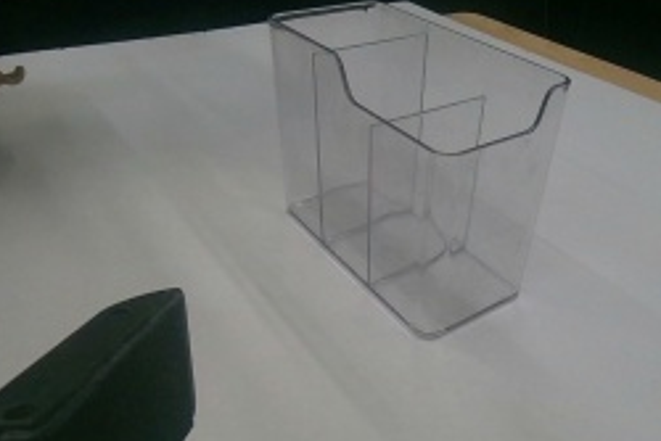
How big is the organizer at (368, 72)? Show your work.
Actual span ≈ 12.2 cm
Opposite edges: (362, 283), (428, 21)
Span in the image = √((428 - 362)² + (283 - 21)²) = 270 px
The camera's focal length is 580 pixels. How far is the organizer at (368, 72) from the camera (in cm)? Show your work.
Distance = focal length · actual span / span in the image = 580 · 12.2 / 270 = 26.2 cm
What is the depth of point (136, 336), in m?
0.077
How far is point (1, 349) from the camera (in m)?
0.227
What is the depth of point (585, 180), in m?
0.361
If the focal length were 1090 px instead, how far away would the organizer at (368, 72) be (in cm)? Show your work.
Distance = focal length · actual span / span in the image = 1090 · 12.2 / 270 = 49.3 cm
